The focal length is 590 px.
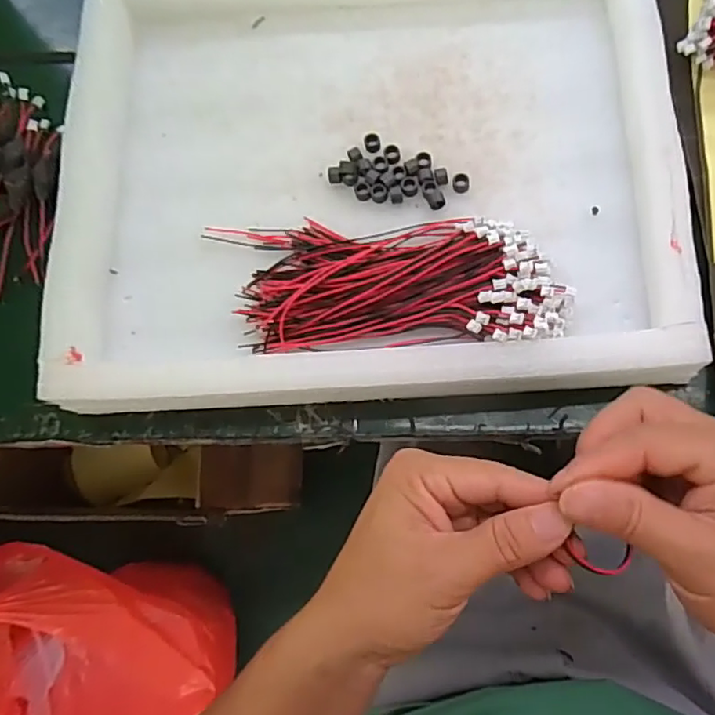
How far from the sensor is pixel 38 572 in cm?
92.2

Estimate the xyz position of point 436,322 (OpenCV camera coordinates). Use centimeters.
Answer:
(4.7, -2.0, 32.9)

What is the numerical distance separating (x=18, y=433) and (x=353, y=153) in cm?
26.1

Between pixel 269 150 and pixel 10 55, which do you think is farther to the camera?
pixel 10 55

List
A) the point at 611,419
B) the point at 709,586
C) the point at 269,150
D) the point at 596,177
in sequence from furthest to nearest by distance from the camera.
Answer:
the point at 269,150
the point at 596,177
the point at 611,419
the point at 709,586

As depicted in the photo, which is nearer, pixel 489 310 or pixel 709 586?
pixel 709 586

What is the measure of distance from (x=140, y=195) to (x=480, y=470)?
10.57 inches

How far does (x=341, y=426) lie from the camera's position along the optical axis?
353mm

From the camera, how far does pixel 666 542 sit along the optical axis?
0.675ft

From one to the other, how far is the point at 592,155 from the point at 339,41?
18.6 cm

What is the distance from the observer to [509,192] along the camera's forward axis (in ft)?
1.157

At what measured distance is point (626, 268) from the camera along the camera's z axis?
0.323m

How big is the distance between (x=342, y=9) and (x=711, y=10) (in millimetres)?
236

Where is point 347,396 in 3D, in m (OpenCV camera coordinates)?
(-0.002, 0.023, 0.350)

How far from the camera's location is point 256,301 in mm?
348

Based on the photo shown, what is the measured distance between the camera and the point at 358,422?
0.352 m

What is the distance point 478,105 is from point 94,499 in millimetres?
704

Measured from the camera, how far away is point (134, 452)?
2.789 ft

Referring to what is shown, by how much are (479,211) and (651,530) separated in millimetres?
214

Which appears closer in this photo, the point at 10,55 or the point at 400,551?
the point at 400,551

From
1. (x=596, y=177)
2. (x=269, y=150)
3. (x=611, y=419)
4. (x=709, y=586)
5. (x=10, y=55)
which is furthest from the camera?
(x=10, y=55)

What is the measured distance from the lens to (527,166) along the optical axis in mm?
356

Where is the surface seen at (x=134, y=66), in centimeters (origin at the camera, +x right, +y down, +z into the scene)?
(-13.8, -18.8, 41.0)
